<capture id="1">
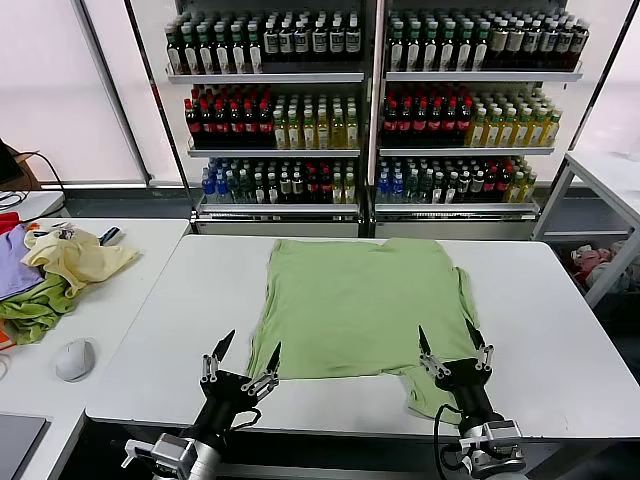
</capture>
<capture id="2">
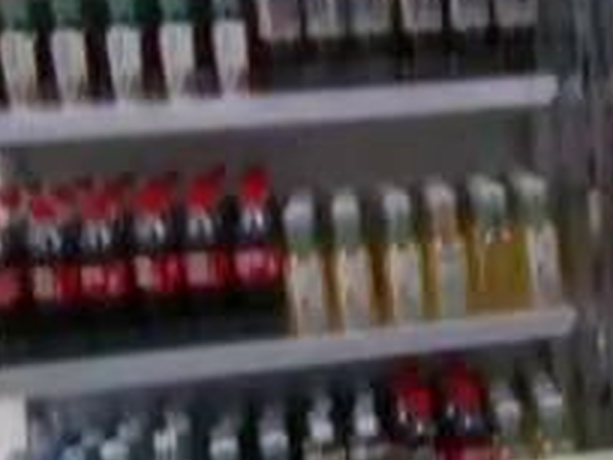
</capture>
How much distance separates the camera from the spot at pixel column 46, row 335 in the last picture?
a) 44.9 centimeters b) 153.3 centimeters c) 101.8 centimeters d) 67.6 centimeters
c) 101.8 centimeters
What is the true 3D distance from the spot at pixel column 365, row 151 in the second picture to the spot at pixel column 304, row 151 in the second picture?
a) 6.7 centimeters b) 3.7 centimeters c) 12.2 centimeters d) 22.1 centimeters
a) 6.7 centimeters
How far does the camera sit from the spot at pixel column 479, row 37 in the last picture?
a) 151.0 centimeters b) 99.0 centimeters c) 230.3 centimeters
b) 99.0 centimeters
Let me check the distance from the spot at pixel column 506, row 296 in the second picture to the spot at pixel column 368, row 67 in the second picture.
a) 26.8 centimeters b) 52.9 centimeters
a) 26.8 centimeters
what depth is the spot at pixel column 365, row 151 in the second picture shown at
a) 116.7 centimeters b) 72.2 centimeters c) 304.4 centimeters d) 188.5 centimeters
a) 116.7 centimeters
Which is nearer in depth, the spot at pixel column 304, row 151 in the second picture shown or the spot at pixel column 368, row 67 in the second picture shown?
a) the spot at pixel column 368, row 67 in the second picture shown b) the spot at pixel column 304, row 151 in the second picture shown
a) the spot at pixel column 368, row 67 in the second picture shown
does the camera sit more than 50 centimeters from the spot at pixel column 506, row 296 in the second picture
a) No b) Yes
b) Yes
